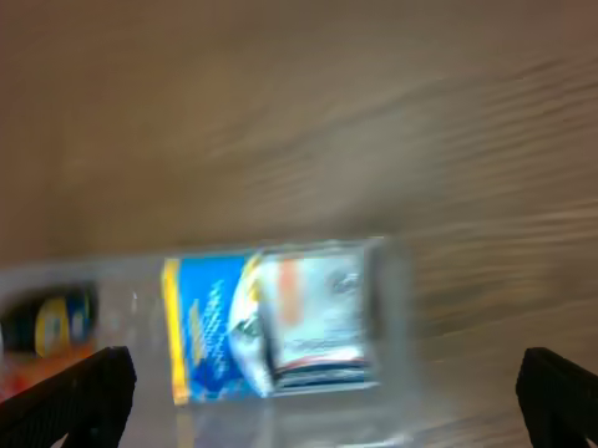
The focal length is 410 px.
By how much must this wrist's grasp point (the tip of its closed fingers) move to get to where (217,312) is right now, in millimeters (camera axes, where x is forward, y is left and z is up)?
(233, 70, -37)

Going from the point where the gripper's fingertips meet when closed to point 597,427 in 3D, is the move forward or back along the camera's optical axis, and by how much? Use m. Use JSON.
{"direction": "back", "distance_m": 0.029}

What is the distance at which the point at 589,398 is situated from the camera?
67 millimetres

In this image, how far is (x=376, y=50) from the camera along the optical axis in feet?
1.155

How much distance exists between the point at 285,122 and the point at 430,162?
0.133 meters

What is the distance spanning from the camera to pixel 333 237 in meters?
0.357

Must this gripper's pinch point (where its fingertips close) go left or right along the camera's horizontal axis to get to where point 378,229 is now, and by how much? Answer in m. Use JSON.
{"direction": "right", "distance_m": 0.065}

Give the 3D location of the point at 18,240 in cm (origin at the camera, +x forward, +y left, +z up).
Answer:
(40.5, 27.3, -1.6)

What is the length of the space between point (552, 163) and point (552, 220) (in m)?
0.048

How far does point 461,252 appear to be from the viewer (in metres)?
0.340

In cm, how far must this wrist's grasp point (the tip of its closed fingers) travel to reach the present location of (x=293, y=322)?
22.2

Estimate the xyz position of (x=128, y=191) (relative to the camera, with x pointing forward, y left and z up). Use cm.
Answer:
(38.8, 15.9, 3.1)

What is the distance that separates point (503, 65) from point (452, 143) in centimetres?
8.0

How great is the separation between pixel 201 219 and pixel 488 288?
0.857 feet

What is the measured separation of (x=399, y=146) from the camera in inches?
13.72

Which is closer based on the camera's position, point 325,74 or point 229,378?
point 229,378

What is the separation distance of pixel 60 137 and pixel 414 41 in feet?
1.126

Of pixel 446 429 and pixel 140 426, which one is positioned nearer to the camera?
pixel 446 429

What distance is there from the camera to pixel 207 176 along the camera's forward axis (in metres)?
0.376

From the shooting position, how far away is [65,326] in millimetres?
350

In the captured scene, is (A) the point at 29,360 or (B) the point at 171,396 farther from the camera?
(B) the point at 171,396

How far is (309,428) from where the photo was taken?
14.17 inches

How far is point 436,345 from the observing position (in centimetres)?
34.2

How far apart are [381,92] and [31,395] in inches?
13.26

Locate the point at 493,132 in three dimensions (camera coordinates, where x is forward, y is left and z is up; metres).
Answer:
(0.336, -0.167, 0.078)
